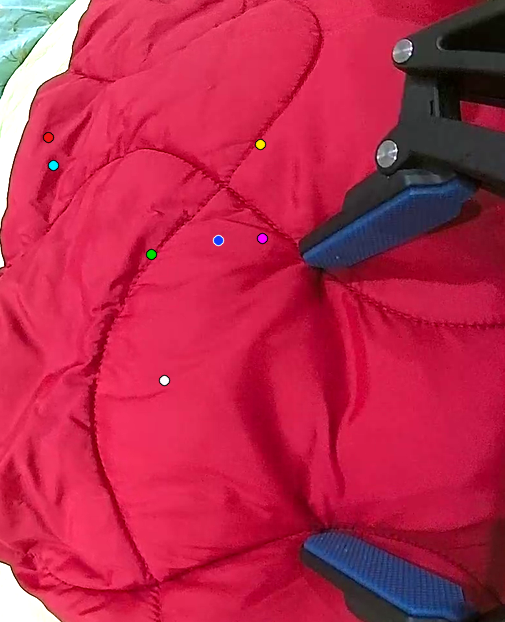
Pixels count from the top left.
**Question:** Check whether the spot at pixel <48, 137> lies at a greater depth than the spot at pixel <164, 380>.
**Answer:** Yes.

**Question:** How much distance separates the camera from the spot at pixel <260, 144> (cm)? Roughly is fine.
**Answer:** 12 centimeters.

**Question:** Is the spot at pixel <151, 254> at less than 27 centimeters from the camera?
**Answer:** Yes.

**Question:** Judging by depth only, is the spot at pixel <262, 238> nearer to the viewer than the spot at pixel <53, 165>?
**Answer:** Yes.

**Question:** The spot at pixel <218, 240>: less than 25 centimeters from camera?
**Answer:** Yes.

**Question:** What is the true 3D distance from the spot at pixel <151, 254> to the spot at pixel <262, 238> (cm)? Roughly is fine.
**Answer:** 4 centimeters.

